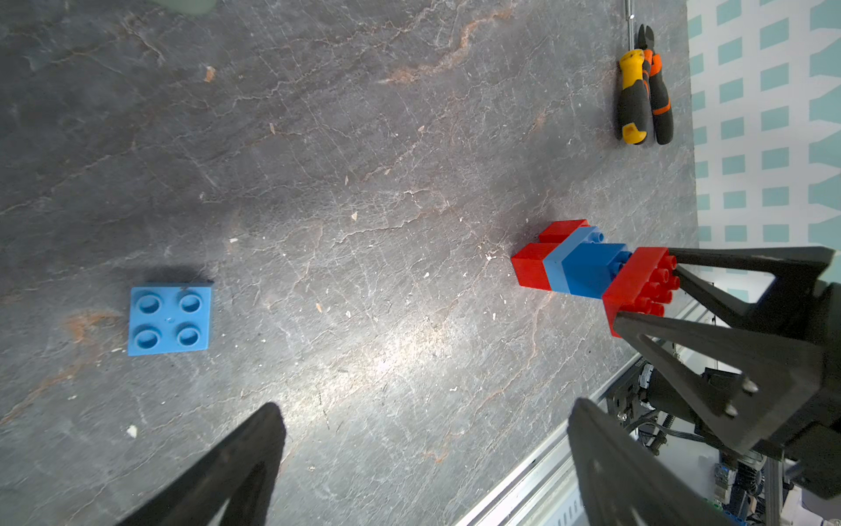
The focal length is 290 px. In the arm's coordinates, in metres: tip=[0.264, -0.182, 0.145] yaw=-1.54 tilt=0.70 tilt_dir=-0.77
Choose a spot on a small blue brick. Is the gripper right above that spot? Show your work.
Small blue brick: pixel (171, 307)
Where the gripper would land: (326, 331)
Error right in the image ≈ -0.082 m
Error up in the image ≈ 0.027 m
Image right, in the arm's axes = (cos(yaw), sin(yaw)) = (cos(-1.54), sin(-1.54)) = (0.031, -1.000)
Image up, in the arm's axes = (-sin(yaw), cos(yaw)) = (1.000, 0.031)
Move = error right × image right + error up × image up = -0.082 × (0.031, -1.000) + 0.027 × (1.000, 0.031) = (0.024, 0.083) m
Target = tip + move = (0.264, -0.182) + (0.024, 0.083) = (0.288, -0.099) m
Distance to move = √(0.024² + 0.083²) = 0.086 m
Lined up (within 0.02 m)? 0.086 ≥ 0.02, so no
